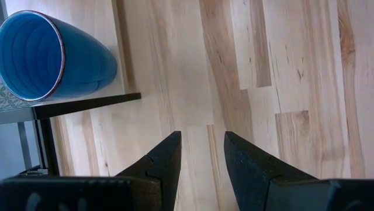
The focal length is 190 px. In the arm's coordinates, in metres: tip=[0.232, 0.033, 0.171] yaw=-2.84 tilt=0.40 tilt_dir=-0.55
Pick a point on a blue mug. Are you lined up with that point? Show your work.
Blue mug: pixel (41, 58)
Where the gripper would land: (228, 114)
Error right in the image ≈ -0.211 m
Error up in the image ≈ 0.072 m
Image right, in the arm's axes = (cos(yaw), sin(yaw)) = (cos(-2.84), sin(-2.84)) = (-0.955, -0.297)
Image up, in the arm's axes = (-sin(yaw), cos(yaw)) = (0.297, -0.955)
Move = error right · image right + error up · image up = -0.211 · (-0.955, -0.297) + 0.072 · (0.297, -0.955) = (0.223, -0.006) m
New position = tip + move = (0.232, 0.033) + (0.223, -0.006) = (0.455, 0.027) m
Distance to move = √(0.223² + (-0.006)²) = 0.223 m
Lined up (within 0.02 m)? 0.223 ≥ 0.02, so no
